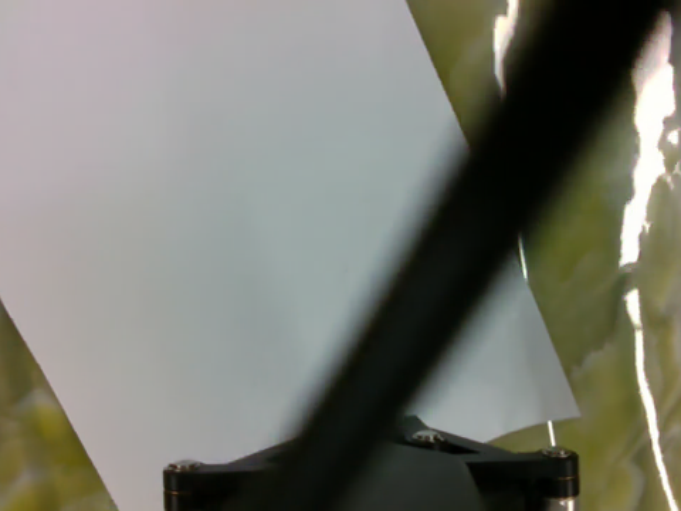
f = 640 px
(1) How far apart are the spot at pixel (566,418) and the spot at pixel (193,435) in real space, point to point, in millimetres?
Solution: 177 millimetres.
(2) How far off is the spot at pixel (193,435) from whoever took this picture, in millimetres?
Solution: 299 millimetres.
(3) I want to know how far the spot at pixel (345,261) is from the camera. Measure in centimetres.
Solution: 29.1 centimetres.
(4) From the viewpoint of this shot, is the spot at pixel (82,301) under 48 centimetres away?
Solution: Yes.
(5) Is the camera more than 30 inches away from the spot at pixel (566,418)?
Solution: No.
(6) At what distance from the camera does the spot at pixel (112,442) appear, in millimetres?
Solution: 298 millimetres.
